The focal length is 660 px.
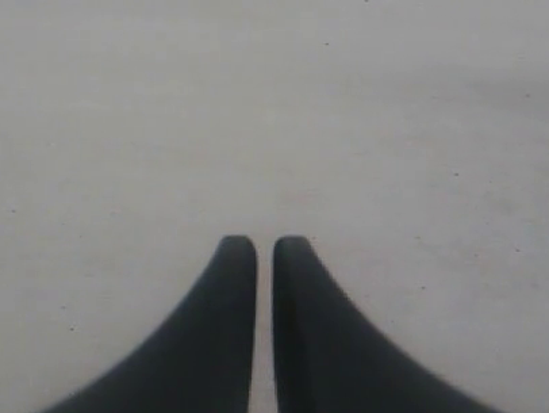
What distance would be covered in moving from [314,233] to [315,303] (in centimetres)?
27.3

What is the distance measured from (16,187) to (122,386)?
338 mm

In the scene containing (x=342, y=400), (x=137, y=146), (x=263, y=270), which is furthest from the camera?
(x=137, y=146)

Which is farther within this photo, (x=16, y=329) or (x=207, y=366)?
(x=16, y=329)

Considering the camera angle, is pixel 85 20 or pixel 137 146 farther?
pixel 85 20

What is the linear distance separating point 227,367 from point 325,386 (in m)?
0.011

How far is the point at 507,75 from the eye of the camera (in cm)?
49.8

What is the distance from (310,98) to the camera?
18.17 inches

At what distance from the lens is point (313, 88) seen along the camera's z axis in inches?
18.52

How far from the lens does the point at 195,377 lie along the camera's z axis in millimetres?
72

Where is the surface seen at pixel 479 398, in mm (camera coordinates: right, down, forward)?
(87, 81, 297)

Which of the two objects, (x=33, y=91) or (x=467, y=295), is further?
(x=33, y=91)

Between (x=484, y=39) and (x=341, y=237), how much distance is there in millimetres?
272

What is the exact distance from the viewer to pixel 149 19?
53.9 cm

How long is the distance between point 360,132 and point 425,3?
217mm

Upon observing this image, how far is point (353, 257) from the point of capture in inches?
13.86

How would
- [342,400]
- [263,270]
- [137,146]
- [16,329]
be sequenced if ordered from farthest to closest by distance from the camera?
[137,146]
[16,329]
[263,270]
[342,400]

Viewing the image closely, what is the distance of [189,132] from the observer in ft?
1.399

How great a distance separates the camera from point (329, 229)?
1.201 ft

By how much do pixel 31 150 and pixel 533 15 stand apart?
0.435m

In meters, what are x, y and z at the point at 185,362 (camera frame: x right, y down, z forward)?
(-0.010, 0.017, 0.076)

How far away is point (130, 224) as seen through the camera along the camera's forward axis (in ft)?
1.191

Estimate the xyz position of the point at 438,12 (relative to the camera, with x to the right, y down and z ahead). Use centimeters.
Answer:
(14.5, -17.0, 57.2)
